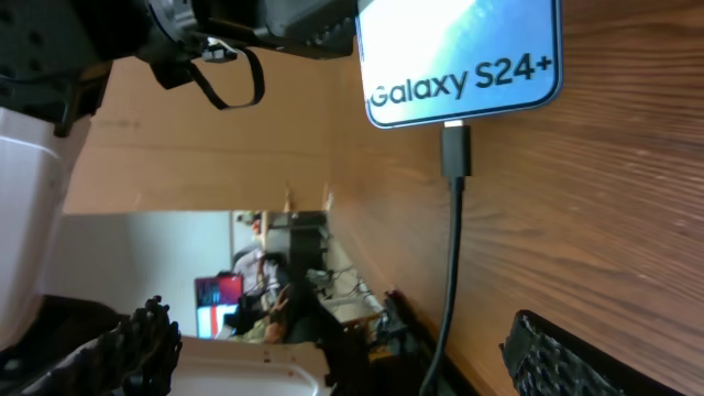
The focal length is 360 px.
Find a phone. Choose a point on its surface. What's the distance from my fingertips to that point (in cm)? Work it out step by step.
Where the fingertips would meet: at (348, 327), depth ≈ 9.5 cm
Phone: at (462, 55), depth ≈ 13.2 cm
Ahead = object depth - fingertip depth = 13.2 - 9.5 = 3.7 cm
Right of the fingertips ≈ 4.2 cm
Down from the fingertips ≈ -8.7 cm
Distance = √(ahead² + right² + down²) = √(3.7² + 4.2² + (-8.7)²) = 10.3 cm
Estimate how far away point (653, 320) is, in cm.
22.5
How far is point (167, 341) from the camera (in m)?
0.087
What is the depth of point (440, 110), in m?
0.139
